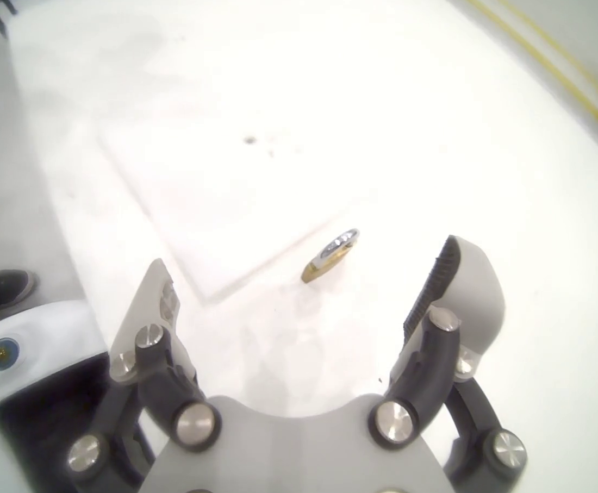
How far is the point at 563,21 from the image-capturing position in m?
1.266

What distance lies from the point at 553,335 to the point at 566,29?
2.120 metres

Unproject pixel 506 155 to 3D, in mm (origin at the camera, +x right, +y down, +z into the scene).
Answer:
(238, -105, 287)

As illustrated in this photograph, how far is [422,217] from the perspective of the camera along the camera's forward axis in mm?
247

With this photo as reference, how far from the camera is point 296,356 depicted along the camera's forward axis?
0.195m

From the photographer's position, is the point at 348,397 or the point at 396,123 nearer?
the point at 348,397

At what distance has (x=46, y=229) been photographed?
205 mm

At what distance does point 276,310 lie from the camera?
0.672ft

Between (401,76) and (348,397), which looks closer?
(348,397)

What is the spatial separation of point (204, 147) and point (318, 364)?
21.6cm

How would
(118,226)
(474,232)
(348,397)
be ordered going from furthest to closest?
1. (474,232)
2. (118,226)
3. (348,397)

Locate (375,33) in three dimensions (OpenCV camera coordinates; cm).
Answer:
(10.1, -28.5, 33.5)

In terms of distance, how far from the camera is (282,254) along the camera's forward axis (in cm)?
22.0

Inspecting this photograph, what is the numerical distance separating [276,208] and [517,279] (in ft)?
0.775

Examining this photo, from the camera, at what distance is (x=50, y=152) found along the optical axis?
8.89 inches

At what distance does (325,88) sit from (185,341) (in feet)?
0.946

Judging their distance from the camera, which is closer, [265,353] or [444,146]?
[265,353]

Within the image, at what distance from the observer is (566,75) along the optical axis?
1.310m

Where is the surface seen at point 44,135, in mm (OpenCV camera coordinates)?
(-238, -104, 230)

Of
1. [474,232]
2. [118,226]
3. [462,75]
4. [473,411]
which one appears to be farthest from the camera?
[462,75]

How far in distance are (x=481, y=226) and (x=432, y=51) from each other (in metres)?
0.258

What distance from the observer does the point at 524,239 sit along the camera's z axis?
252 millimetres

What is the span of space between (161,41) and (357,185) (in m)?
0.277
